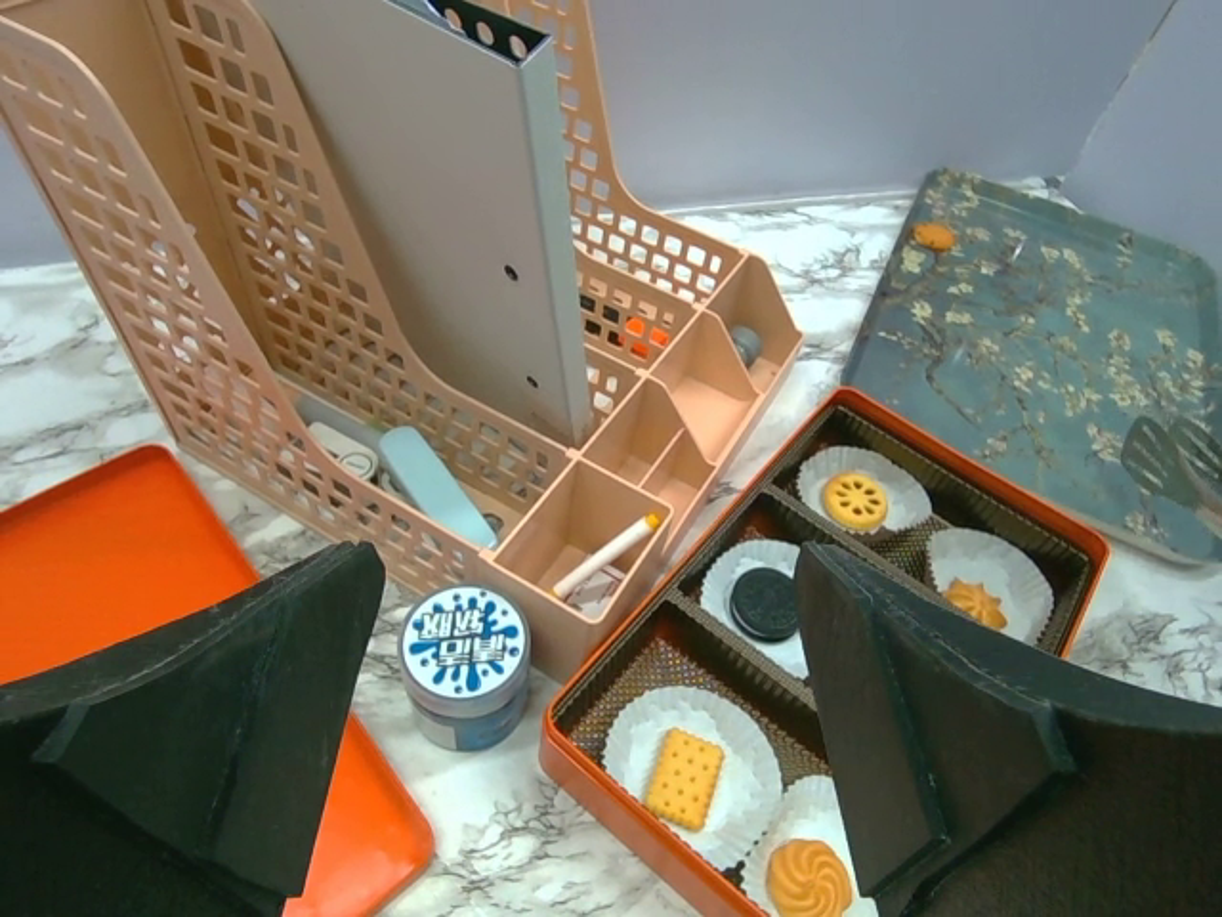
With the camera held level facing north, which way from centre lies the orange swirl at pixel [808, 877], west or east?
East
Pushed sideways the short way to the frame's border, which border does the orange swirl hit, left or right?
Right
